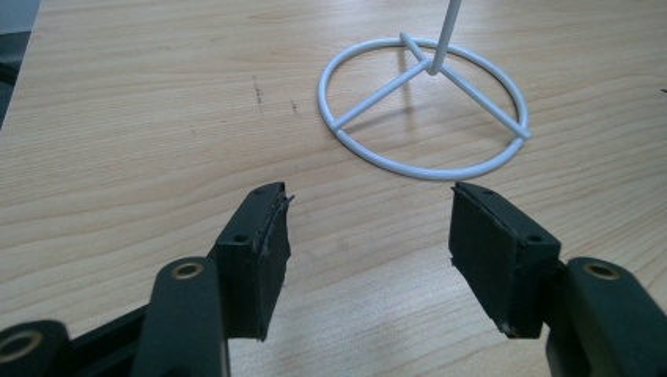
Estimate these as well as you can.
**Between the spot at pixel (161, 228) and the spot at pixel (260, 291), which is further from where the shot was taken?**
The spot at pixel (161, 228)

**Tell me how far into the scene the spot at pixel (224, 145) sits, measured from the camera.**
0.195 m

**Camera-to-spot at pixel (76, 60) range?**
0.235 m

